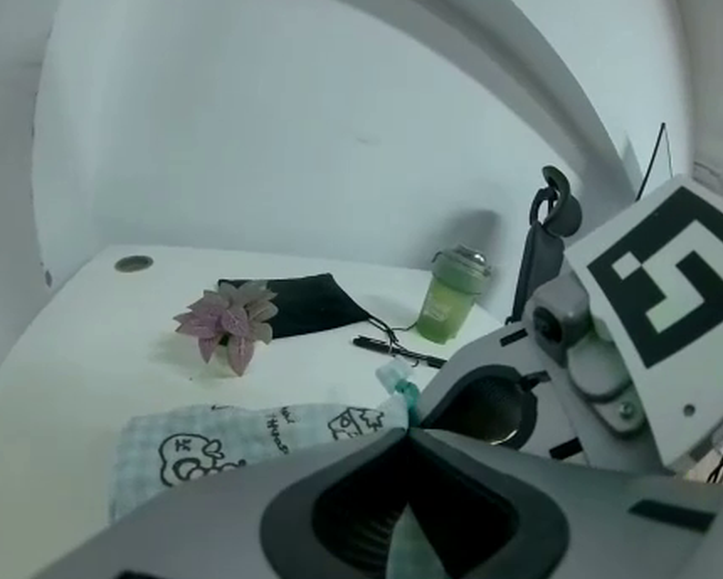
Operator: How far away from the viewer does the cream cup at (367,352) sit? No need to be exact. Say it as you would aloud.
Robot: can't see any cream cup
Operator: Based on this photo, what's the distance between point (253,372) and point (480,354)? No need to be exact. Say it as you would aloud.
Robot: twenty-two centimetres
